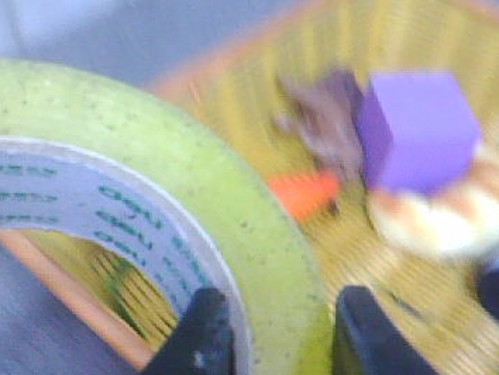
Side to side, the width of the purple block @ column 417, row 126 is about eight centimetres.
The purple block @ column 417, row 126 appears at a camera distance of forty-four centimetres.
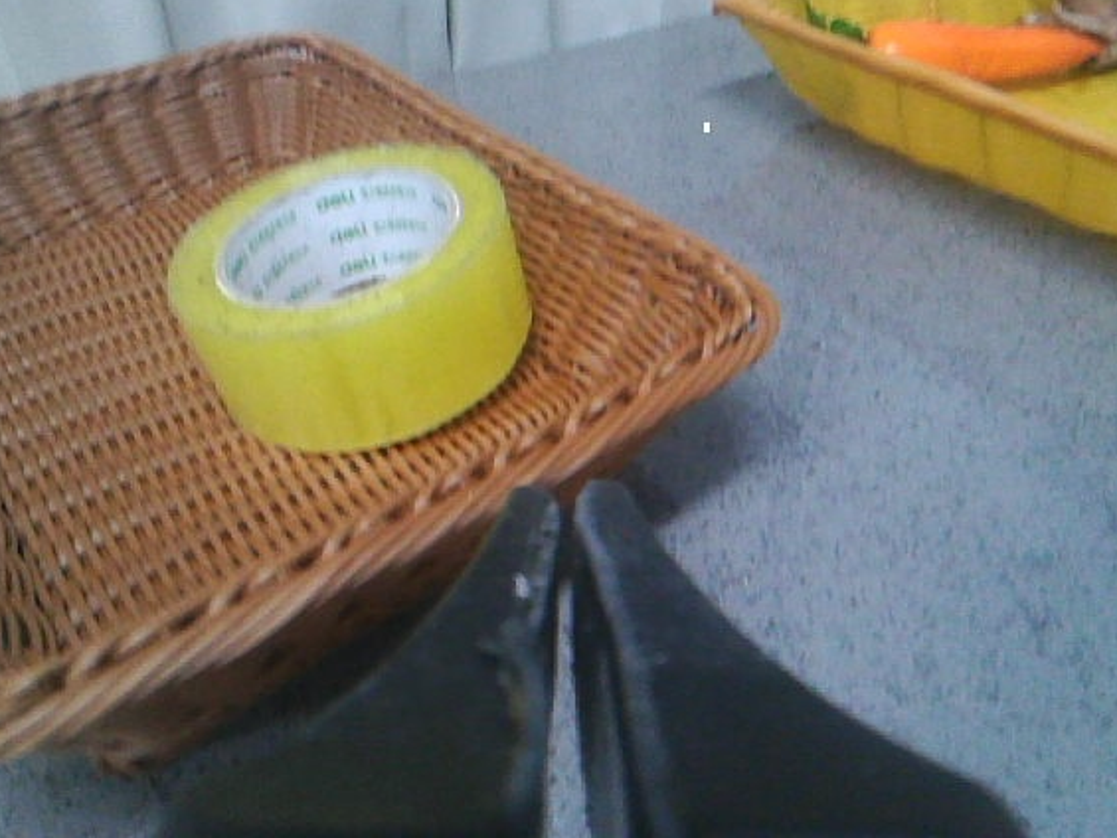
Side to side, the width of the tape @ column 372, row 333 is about ten centimetres.
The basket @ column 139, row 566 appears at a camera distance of twenty-eight centimetres.
